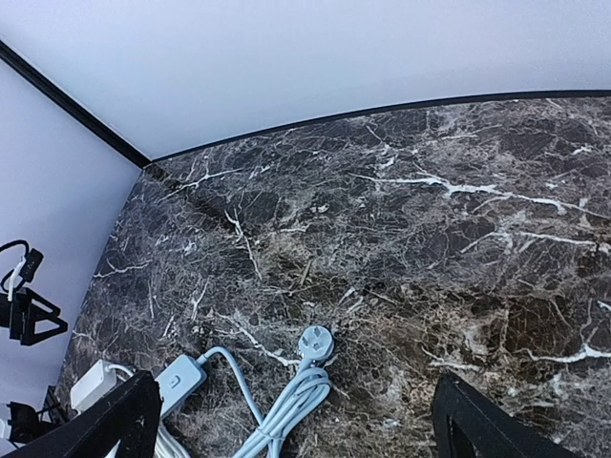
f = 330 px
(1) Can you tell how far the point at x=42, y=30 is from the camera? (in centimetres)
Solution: 48.5 cm
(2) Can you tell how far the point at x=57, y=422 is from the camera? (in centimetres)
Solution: 55.5 cm
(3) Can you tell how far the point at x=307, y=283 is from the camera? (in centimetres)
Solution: 39.3 cm
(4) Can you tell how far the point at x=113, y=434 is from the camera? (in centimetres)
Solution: 6.4 cm
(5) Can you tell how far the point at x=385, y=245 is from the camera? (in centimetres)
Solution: 36.3 cm
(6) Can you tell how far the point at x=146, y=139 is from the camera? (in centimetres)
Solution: 82.0 cm
